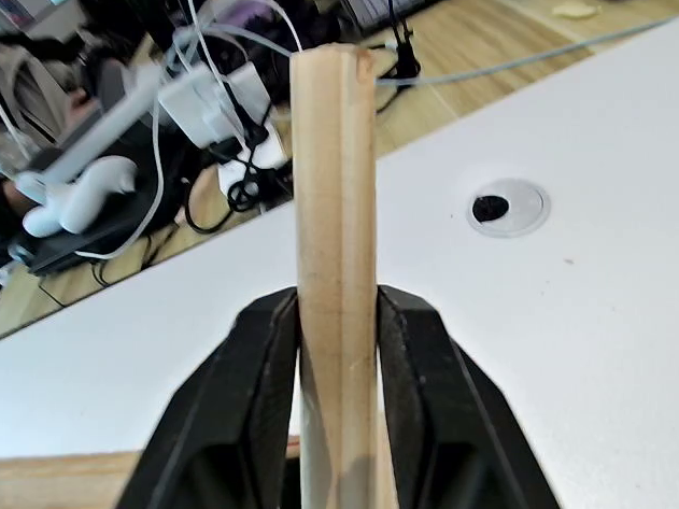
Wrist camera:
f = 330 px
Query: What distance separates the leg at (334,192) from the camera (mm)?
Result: 87 millimeters
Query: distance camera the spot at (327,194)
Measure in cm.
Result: 8.8 centimeters
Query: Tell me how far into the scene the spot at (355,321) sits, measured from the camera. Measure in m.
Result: 0.089 meters
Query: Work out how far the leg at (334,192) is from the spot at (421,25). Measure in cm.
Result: 56.4 centimeters
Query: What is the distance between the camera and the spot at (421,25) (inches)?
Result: 20.7 inches
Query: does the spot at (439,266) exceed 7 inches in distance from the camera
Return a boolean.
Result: true
